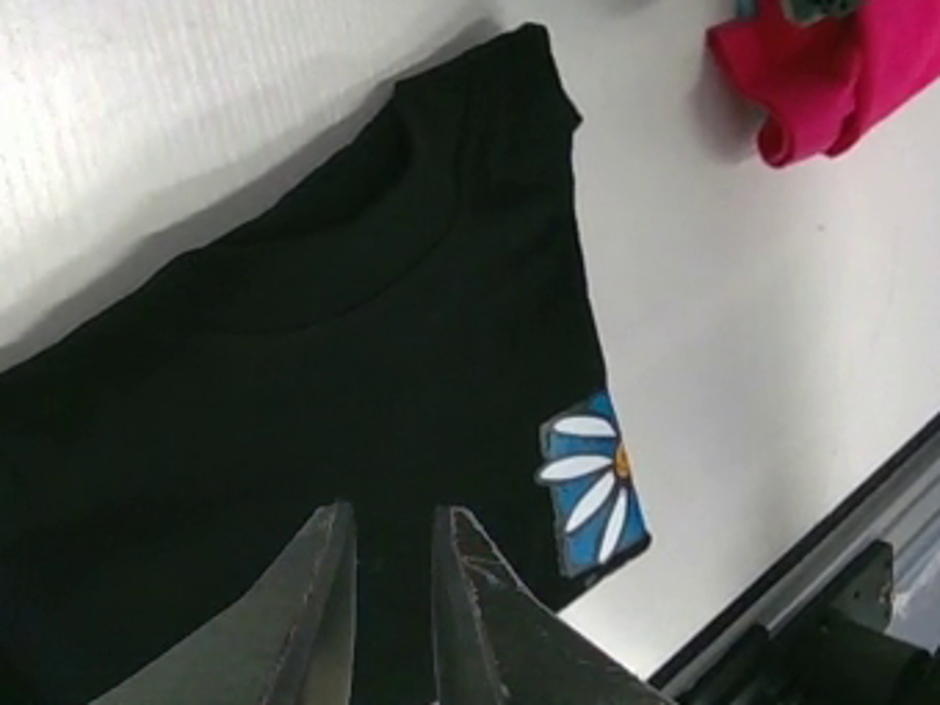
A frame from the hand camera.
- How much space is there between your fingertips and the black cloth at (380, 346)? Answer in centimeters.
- 18.9 cm
